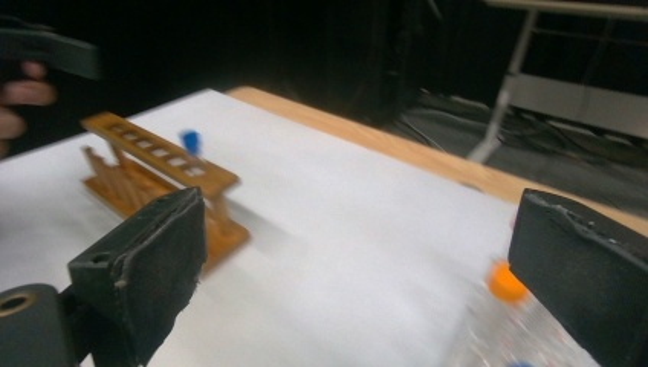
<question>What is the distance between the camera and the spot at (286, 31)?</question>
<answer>Approximately 160 cm.</answer>
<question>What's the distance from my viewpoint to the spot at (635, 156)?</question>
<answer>Approximately 163 cm.</answer>
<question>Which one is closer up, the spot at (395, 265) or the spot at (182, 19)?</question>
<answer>The spot at (395, 265).</answer>
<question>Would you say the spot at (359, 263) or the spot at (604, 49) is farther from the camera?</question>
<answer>The spot at (604, 49).</answer>
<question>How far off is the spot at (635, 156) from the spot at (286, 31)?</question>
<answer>Approximately 182 cm.</answer>
